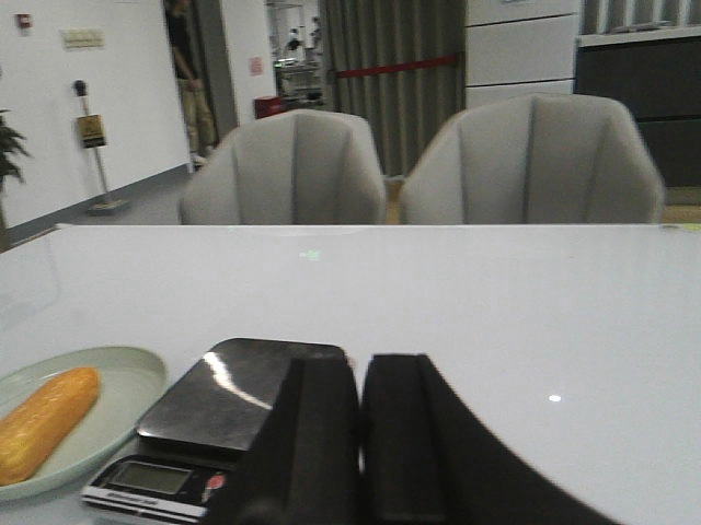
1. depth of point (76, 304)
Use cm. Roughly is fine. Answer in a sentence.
The distance between the lens and point (76, 304) is 75 centimeters.
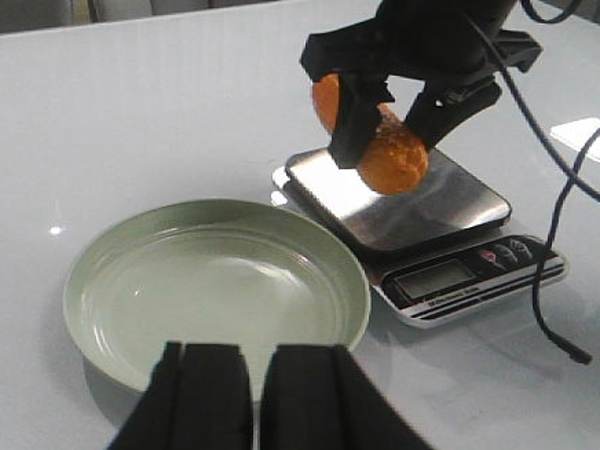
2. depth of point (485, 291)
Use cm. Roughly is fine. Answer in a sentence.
The distance between the lens and point (485, 291) is 46 centimeters.
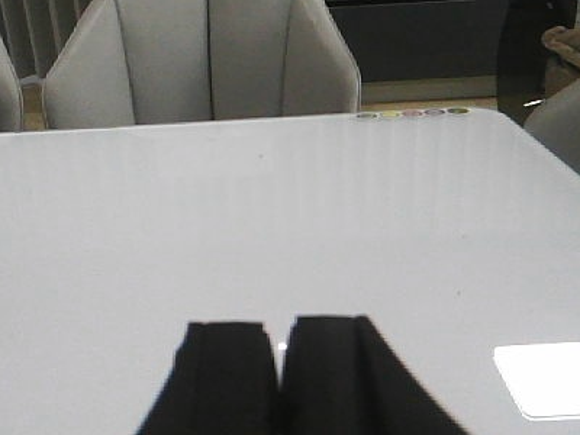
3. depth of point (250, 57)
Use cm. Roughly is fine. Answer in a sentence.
The distance between the lens and point (250, 57) is 111 centimeters.
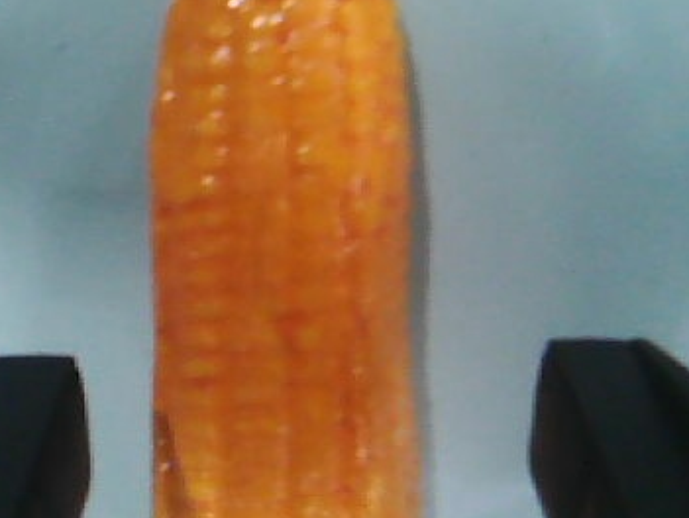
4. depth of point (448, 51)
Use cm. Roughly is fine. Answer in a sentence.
The distance between the lens and point (448, 51) is 16 centimeters.
